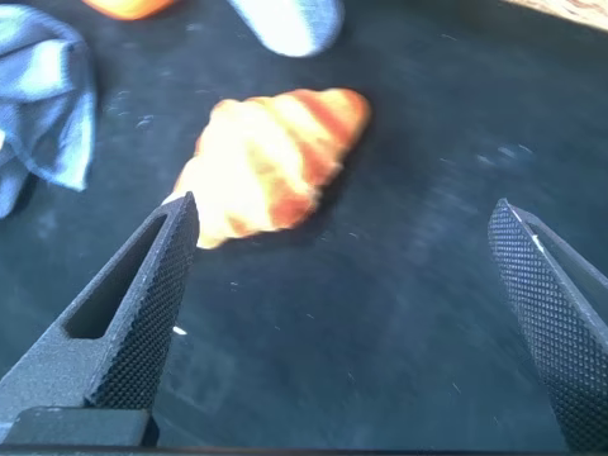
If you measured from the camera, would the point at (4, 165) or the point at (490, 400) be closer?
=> Pretty sure it's the point at (490, 400).
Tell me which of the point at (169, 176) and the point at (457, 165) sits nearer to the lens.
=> Going with the point at (457, 165).
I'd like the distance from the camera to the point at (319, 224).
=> 26.5 centimetres.
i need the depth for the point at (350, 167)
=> 26.0 centimetres.
